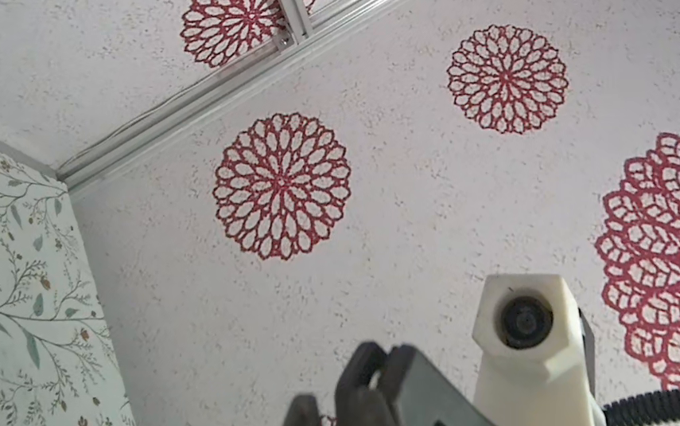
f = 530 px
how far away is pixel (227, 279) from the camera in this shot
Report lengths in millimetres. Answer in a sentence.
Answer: From the lens, pixel (227, 279) is about 770 millimetres away.
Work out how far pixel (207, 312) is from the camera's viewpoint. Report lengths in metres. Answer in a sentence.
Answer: From the viewpoint of this photo, pixel (207, 312) is 0.764 metres away.
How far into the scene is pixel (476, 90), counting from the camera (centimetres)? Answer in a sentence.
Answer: The distance from the camera to pixel (476, 90) is 75.0 centimetres.
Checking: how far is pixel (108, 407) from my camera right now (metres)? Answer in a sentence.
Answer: The estimated depth of pixel (108, 407) from the camera is 0.651 metres.
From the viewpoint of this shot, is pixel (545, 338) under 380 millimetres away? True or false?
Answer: True
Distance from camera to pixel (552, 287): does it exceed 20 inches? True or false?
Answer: False
